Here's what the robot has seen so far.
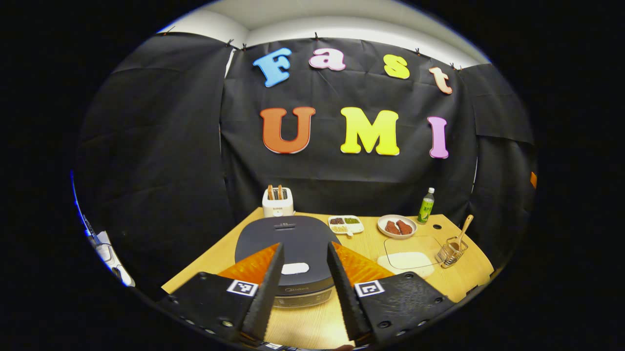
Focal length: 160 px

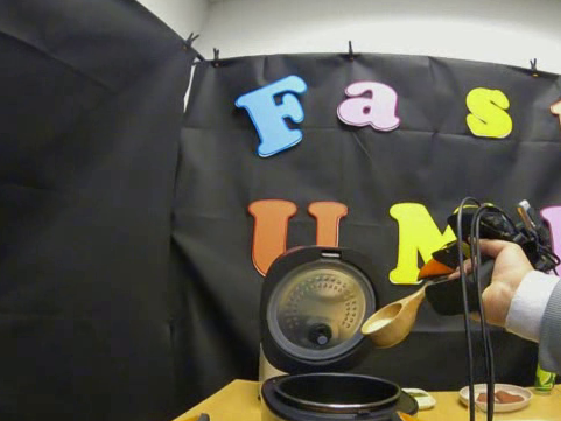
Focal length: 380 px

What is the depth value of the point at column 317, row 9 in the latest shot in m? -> 2.011 metres
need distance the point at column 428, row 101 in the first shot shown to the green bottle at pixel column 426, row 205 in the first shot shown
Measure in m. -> 0.782 metres
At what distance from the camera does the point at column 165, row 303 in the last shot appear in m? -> 1.197 metres
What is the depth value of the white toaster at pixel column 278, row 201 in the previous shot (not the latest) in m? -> 0.606 metres
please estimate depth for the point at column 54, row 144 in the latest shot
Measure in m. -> 0.870 metres
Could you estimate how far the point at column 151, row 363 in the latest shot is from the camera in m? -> 1.087 metres
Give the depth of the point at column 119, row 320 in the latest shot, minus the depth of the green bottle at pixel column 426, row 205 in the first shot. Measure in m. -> 0.397 metres
